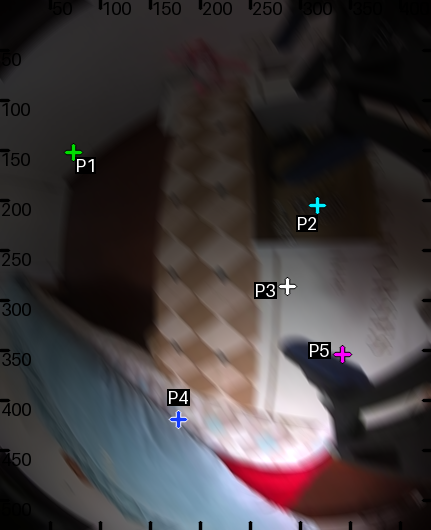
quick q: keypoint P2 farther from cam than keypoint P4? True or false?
False.

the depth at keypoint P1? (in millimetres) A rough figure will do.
1085

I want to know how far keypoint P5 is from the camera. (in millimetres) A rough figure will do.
204

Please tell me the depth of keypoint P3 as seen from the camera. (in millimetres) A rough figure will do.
240

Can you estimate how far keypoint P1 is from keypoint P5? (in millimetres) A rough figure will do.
1875

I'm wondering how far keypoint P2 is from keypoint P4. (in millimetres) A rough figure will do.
408

